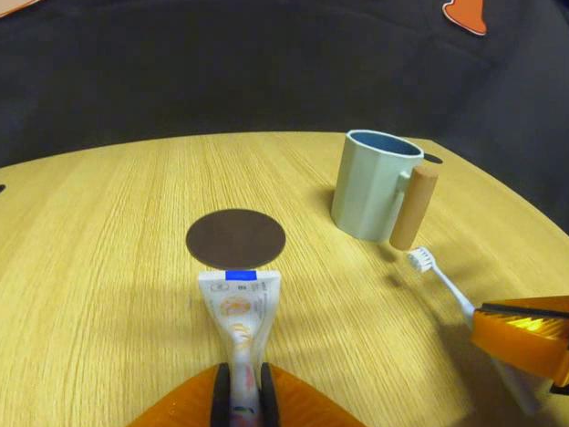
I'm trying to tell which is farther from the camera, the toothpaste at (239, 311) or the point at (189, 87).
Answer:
The point at (189, 87) lies farther out.
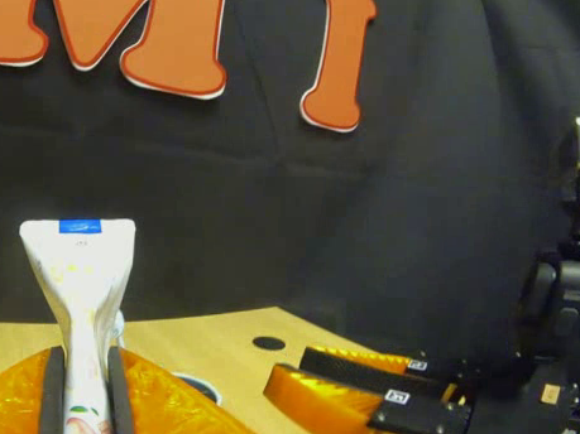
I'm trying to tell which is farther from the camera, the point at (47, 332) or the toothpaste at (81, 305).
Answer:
The point at (47, 332) lies farther out.
